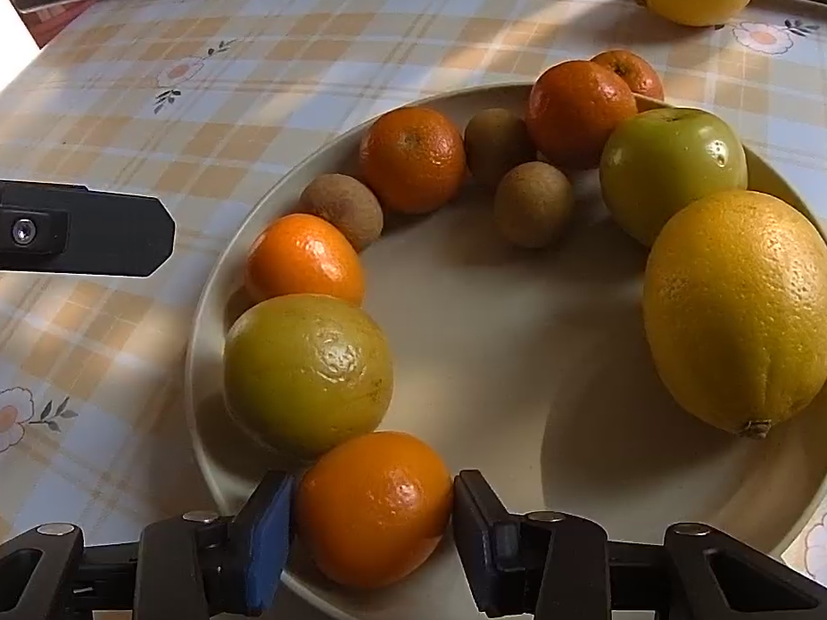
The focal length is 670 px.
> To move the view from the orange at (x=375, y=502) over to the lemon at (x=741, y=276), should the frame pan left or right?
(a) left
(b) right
b
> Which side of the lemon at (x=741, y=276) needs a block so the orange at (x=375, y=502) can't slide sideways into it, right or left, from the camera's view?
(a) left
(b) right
a
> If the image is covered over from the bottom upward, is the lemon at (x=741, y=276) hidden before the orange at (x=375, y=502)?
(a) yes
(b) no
b
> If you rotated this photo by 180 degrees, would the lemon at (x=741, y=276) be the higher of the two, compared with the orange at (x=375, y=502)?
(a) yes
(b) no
b
